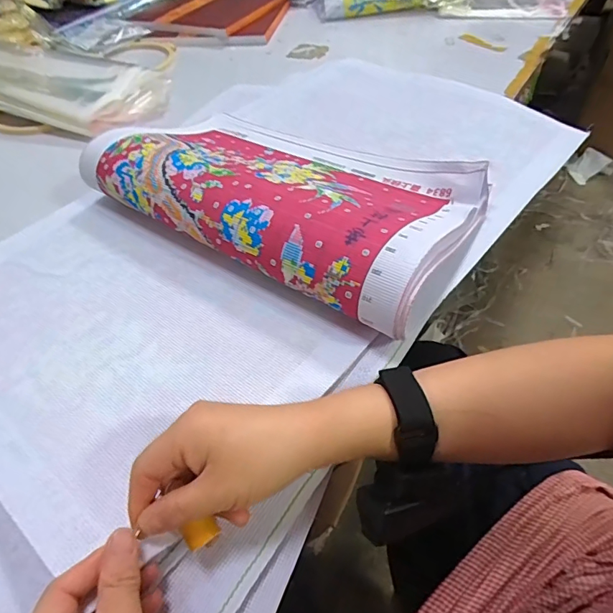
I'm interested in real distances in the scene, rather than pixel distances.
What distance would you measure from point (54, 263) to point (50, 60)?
46.2cm

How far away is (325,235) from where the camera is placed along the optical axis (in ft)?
1.276

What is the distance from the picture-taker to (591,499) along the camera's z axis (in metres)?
0.427

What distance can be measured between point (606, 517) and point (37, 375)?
52.8 centimetres

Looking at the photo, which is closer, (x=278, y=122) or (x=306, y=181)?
(x=306, y=181)

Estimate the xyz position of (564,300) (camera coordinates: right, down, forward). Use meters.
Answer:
(0.786, -0.019, 1.370)

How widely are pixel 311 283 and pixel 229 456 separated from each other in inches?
6.89

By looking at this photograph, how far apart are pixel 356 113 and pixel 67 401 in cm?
53.4

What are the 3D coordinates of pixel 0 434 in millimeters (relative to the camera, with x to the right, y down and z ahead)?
(-239, 100, 351)

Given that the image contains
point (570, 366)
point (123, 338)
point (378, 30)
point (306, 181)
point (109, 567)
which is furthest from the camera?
point (378, 30)

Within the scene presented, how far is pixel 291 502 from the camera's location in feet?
1.038

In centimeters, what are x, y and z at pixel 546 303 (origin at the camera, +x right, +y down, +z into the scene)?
(72.9, -1.0, 136.6)

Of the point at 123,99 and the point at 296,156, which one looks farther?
the point at 123,99

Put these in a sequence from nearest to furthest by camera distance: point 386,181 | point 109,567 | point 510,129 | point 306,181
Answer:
point 109,567, point 306,181, point 386,181, point 510,129

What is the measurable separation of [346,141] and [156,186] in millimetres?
271

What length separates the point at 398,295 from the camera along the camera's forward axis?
13.90 inches

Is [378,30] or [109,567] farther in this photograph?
[378,30]

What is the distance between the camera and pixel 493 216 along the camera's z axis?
50.4cm

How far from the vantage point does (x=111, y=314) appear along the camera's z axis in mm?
437

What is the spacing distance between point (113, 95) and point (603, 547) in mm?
835

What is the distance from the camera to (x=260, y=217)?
0.413 meters

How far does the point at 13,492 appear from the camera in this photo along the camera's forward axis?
31.0cm

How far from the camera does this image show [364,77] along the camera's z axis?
2.378ft
